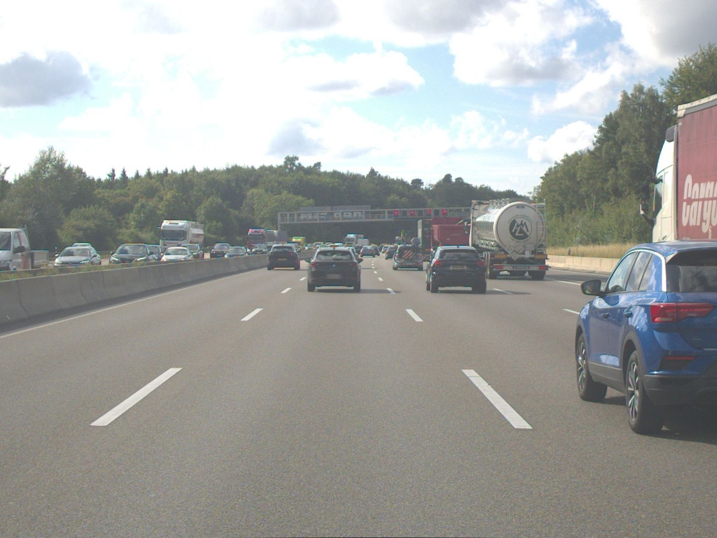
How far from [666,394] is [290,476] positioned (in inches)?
118

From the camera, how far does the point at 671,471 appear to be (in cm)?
1024

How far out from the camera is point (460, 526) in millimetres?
8261

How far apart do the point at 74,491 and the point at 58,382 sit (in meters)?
7.51

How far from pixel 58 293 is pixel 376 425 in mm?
21314

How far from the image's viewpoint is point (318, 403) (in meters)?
14.6

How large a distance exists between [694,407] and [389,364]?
29.5 feet

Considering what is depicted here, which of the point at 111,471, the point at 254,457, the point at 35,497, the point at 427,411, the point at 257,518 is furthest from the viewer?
the point at 427,411

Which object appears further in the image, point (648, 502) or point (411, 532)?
point (648, 502)

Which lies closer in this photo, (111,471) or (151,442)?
(111,471)

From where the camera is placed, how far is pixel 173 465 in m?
10.5

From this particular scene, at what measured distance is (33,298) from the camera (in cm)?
3068

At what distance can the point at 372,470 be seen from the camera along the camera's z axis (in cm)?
1027

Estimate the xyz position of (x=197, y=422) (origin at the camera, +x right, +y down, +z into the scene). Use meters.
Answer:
(-1.37, 1.30, 13.08)

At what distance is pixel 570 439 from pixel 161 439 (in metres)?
3.20

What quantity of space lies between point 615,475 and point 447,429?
8.28ft

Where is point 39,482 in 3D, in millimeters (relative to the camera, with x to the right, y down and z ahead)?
(-2024, 1346, 9747)

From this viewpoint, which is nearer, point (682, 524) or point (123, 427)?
point (682, 524)

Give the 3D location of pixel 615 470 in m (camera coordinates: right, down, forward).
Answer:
(1.73, 1.34, 10.32)

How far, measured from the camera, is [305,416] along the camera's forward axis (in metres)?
13.5

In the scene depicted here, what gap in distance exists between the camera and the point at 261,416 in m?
13.5

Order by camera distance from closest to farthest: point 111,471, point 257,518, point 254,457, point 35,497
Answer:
1. point 257,518
2. point 35,497
3. point 111,471
4. point 254,457

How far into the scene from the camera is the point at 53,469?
405 inches
